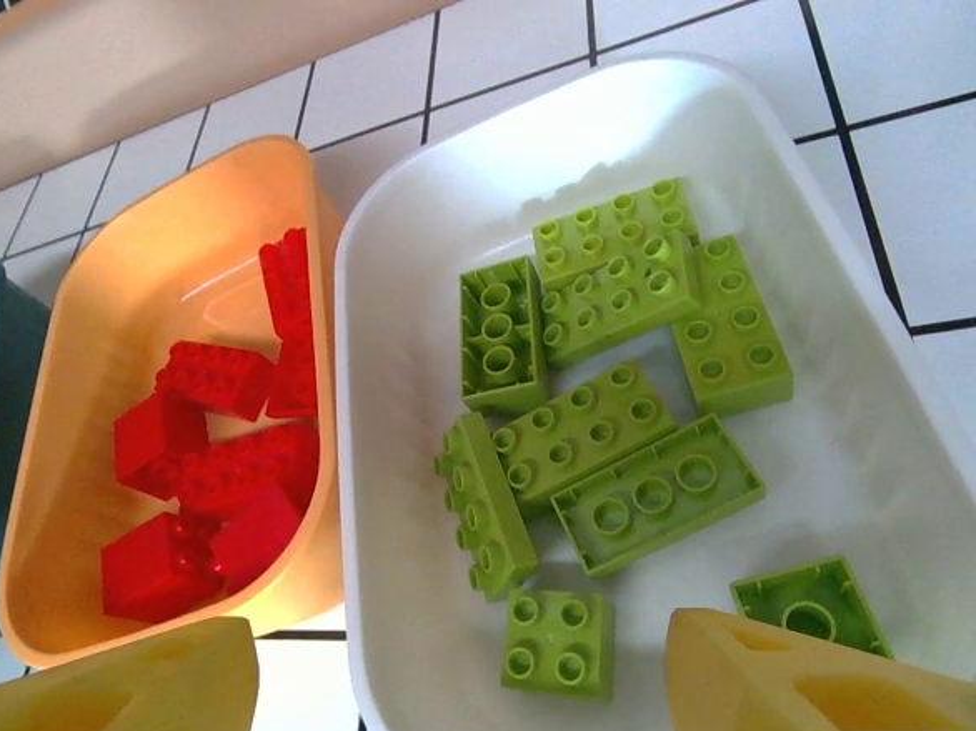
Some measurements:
measured fingertip distance to the white tub located at column 393, row 500 ... 5.6 in.
jaw tips to the orange tub located at column 160, row 283 forward along the gripper's pointing direction ... 12.2 in.
the orange tub located at column 160, row 283 side-to-side offset from the fingertips ... Left 6.7 in.
